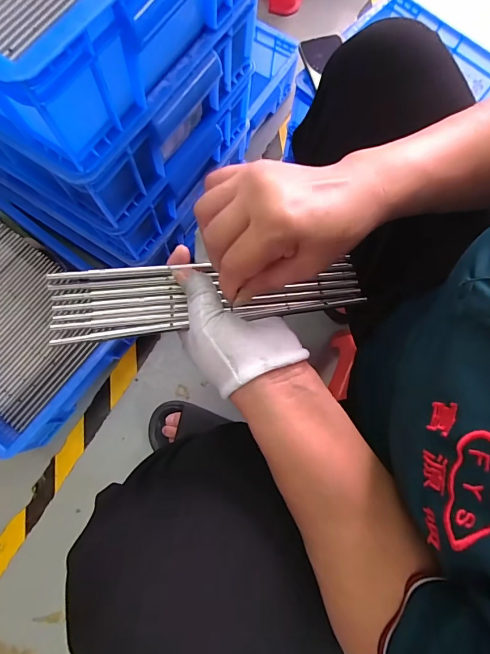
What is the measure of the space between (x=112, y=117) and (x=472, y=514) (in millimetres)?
366

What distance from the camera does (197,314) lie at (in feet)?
0.855

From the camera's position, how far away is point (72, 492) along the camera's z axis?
636mm

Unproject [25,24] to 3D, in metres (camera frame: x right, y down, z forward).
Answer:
(-0.254, -0.350, 0.399)

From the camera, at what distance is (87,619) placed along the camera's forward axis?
0.228 meters

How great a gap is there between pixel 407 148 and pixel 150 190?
0.924 ft

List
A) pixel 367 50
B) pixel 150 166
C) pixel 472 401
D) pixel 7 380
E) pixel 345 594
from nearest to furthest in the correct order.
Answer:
pixel 472 401, pixel 345 594, pixel 367 50, pixel 150 166, pixel 7 380

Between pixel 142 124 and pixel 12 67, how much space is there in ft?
0.428

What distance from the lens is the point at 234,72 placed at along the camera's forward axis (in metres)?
0.447

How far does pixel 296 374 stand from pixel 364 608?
0.492ft

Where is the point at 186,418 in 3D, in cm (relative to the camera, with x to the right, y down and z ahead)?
(-9.9, 15.2, 61.4)

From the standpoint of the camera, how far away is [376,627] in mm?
232

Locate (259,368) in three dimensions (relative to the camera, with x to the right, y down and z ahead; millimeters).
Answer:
(9, 27, 243)

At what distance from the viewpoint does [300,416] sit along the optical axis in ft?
0.819

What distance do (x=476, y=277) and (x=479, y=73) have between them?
671mm

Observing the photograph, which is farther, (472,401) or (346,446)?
(346,446)

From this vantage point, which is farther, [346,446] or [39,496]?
[39,496]

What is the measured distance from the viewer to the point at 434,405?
7.85 inches

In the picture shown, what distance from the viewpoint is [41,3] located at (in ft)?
1.294

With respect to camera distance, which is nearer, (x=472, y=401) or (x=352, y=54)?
(x=472, y=401)

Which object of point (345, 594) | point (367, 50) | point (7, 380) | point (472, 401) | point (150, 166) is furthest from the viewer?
point (7, 380)

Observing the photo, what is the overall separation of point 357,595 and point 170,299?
23.8 cm

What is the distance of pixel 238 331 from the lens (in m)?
0.257
